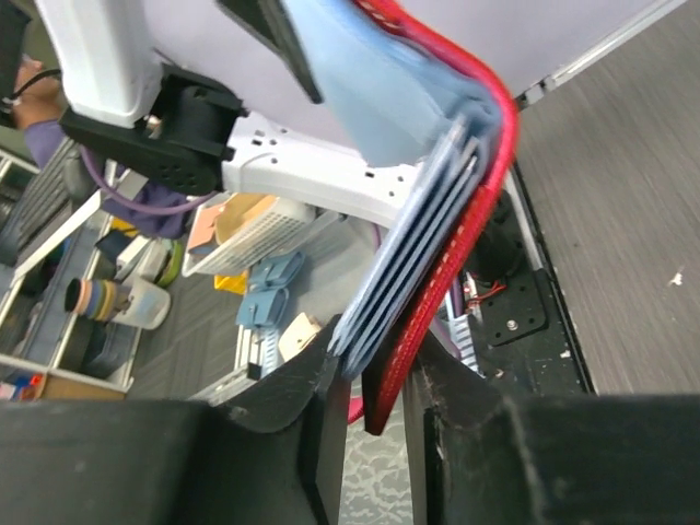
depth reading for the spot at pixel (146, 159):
40.8 centimetres
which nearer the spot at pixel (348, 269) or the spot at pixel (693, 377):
the spot at pixel (693, 377)
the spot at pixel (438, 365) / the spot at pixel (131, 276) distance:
383.9 centimetres
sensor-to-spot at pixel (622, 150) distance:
49.3 centimetres
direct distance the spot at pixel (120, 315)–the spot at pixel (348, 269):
311.3 centimetres
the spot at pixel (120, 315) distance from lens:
341.0 centimetres
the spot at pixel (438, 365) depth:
9.8 centimetres
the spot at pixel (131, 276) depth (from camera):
358.1 centimetres
